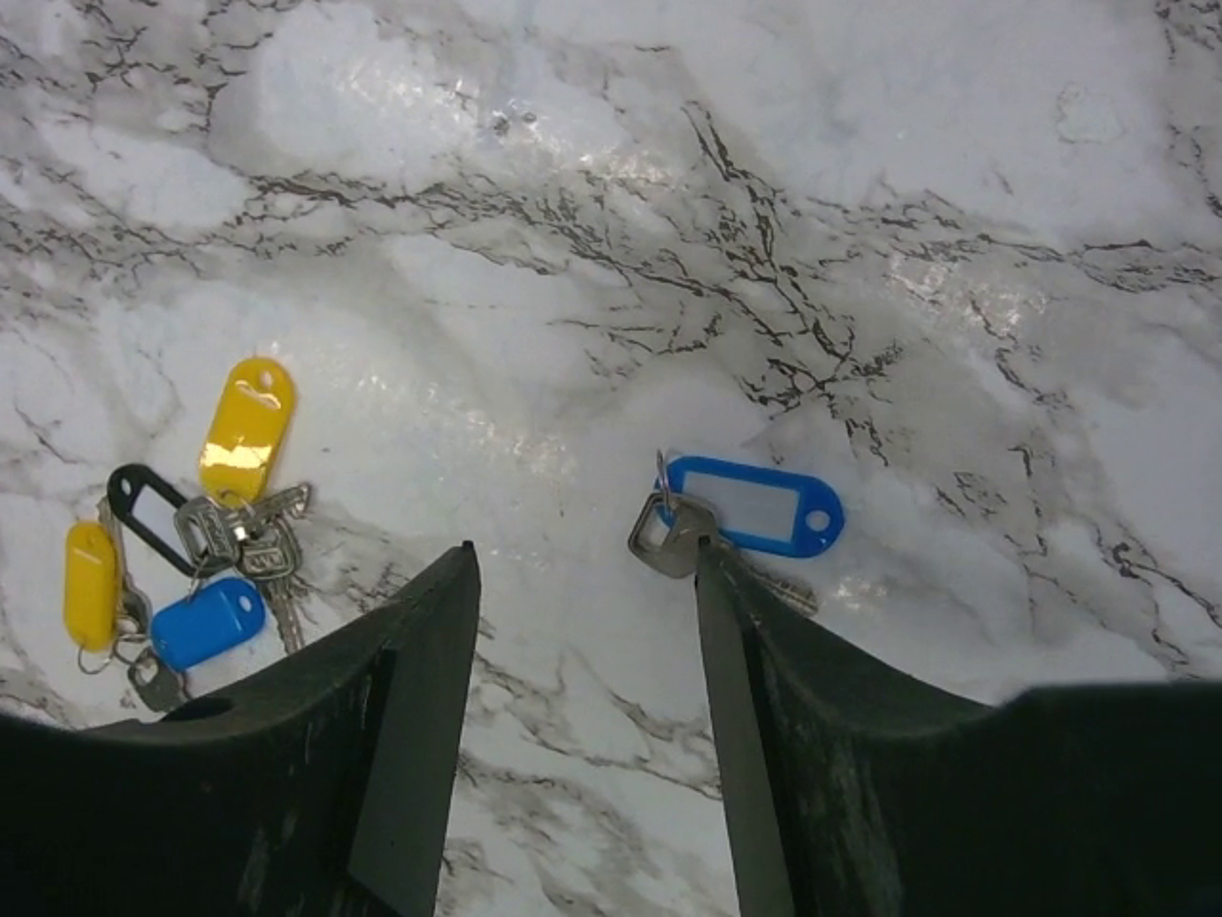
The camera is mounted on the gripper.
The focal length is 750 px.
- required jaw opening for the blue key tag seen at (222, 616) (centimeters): 2.0
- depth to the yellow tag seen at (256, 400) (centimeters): 22.5
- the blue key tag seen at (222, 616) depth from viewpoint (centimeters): 24.7
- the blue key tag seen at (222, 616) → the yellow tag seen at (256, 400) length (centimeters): 7.6
